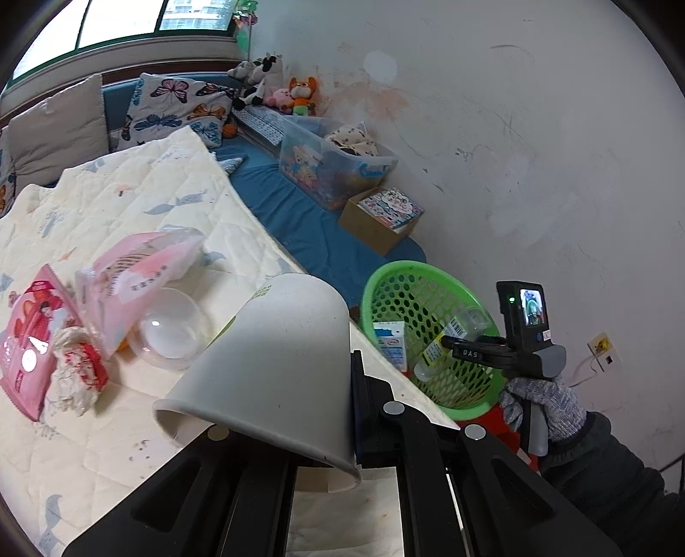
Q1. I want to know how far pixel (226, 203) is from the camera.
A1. ~12.6 in.

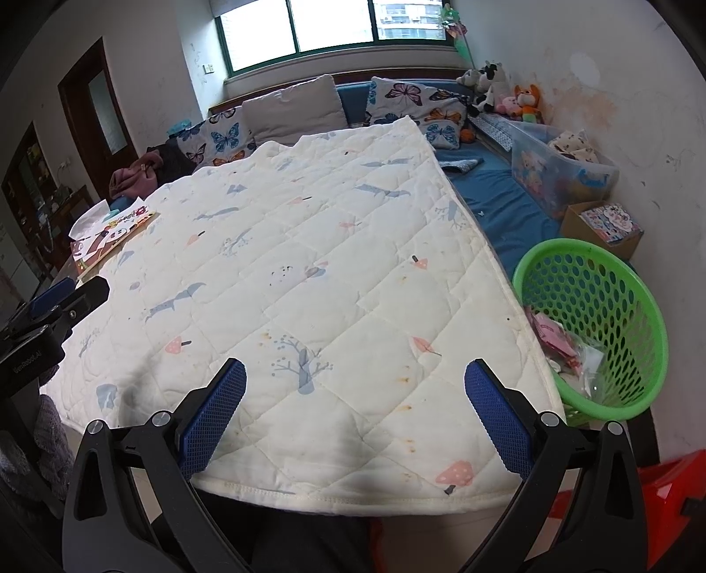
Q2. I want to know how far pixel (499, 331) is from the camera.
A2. ~8.0 in.

